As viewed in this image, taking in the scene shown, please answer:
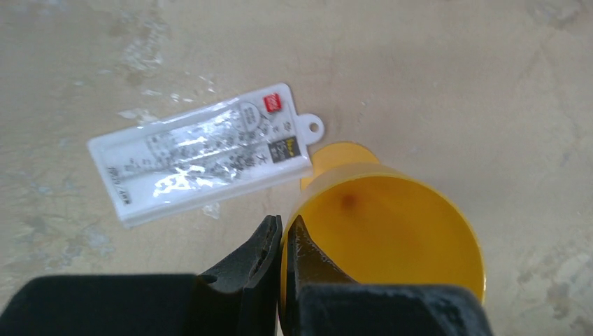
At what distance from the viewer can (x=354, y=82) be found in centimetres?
25.2

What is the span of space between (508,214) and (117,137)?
1.204 ft

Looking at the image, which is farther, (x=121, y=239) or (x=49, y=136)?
(x=121, y=239)

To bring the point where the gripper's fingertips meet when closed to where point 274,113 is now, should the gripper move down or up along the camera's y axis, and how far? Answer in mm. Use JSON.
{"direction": "up", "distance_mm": 73}

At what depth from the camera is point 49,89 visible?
23.7cm

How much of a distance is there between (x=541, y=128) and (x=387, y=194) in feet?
0.685

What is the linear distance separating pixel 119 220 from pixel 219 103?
139mm

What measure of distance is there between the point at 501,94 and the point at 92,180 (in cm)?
36.5

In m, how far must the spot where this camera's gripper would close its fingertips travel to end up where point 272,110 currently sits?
0.125

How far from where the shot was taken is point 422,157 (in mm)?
273

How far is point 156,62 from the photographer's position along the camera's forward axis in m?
0.238

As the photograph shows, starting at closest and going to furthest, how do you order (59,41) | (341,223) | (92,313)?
(92,313) → (341,223) → (59,41)

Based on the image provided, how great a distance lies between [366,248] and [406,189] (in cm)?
4.3

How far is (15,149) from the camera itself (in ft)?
0.807

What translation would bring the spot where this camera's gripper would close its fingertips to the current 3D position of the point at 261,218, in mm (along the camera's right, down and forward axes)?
(-28, 19, 130)

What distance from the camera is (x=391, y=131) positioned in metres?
0.265

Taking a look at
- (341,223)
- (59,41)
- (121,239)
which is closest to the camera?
(341,223)

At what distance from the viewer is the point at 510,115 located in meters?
0.268

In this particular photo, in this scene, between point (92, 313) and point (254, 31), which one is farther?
point (254, 31)

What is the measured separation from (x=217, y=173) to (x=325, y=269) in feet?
0.651

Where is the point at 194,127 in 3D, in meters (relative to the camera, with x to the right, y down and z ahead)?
(-0.089, -0.036, 0.250)

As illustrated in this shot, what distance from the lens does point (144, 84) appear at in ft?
0.790

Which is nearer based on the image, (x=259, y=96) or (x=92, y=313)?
(x=92, y=313)

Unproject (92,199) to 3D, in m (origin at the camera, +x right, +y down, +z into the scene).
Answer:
(-0.183, 0.025, 0.261)

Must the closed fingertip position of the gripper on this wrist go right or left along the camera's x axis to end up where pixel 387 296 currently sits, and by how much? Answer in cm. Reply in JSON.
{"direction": "right", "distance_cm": 1.7}

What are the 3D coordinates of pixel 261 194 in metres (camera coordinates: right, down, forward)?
(-0.035, 0.021, 0.271)

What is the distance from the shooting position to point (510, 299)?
0.320 m
